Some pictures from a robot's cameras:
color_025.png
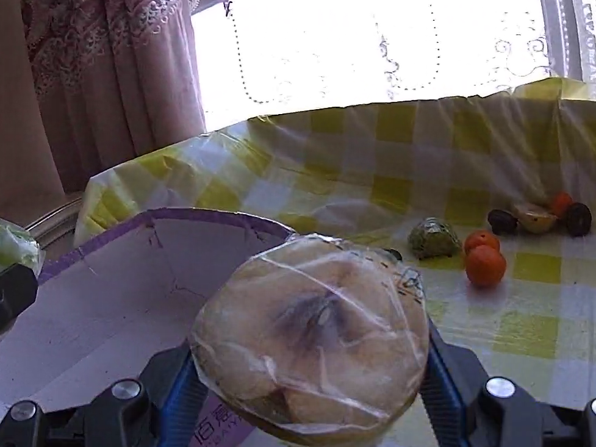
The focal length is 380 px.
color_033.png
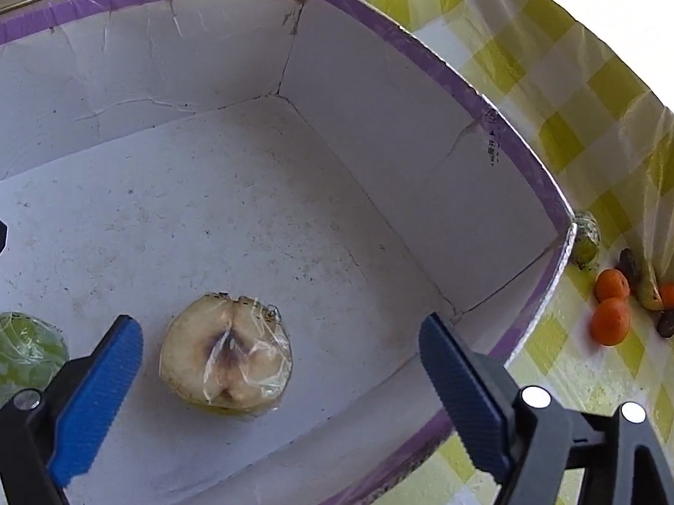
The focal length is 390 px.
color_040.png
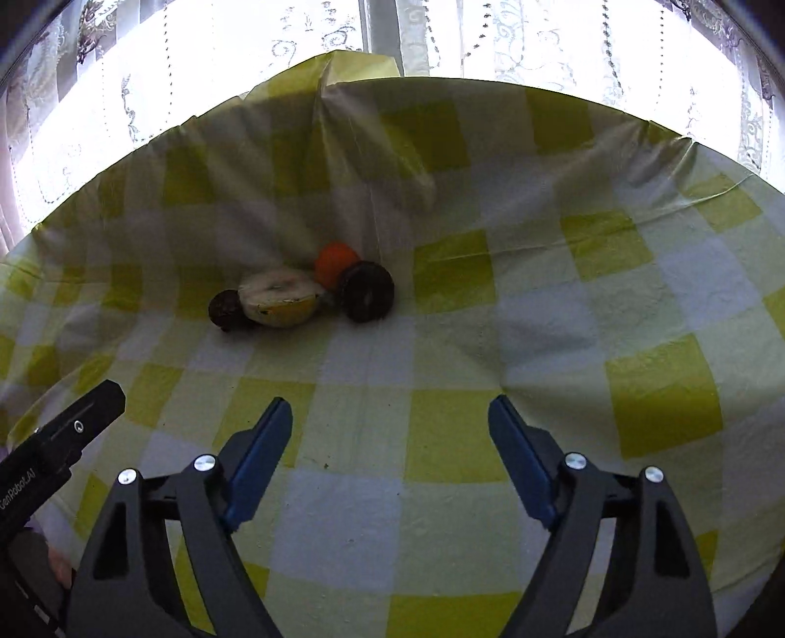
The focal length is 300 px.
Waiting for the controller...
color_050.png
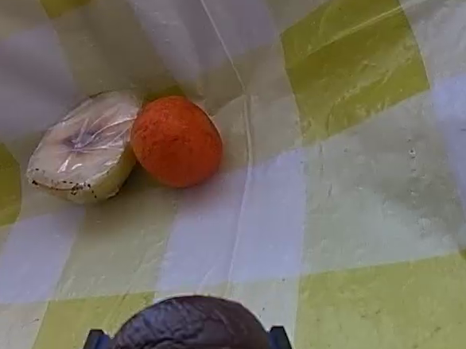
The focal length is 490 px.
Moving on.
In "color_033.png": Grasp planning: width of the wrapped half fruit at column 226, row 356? About 6.3 cm, judging by the image.
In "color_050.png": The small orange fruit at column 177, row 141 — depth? The camera is 19.5 cm from the small orange fruit at column 177, row 141.
